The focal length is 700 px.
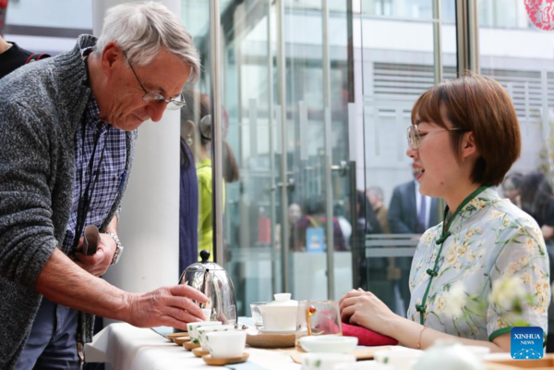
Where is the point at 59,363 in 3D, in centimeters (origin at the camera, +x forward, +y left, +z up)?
(206, 64, -52)

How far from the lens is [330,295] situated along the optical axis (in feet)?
14.6

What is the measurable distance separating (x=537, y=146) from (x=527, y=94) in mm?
251

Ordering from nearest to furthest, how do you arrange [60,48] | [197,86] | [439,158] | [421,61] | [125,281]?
[439,158] < [125,281] < [421,61] < [197,86] < [60,48]

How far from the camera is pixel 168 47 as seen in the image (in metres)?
1.88

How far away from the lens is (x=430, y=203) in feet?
12.2

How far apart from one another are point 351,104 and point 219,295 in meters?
2.58

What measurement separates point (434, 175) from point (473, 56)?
1.55 metres

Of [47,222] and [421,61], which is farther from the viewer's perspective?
[421,61]

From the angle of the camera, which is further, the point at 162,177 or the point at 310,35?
the point at 310,35

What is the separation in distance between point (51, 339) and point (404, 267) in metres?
2.25

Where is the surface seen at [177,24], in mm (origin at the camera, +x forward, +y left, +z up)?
(1926, 274, 443)

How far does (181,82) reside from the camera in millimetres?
1954

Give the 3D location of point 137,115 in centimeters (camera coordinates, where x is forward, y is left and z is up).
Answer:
(200, 40, 20)

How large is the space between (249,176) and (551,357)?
3987 mm

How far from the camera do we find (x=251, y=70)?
5.03m

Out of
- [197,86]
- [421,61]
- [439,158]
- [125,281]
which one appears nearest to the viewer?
[439,158]

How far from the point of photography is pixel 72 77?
1.88 metres

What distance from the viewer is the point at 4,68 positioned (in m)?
2.43

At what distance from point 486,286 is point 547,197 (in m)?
1.86

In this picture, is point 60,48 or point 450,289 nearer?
point 450,289

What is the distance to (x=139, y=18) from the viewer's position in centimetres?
188

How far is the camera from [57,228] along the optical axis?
180 cm
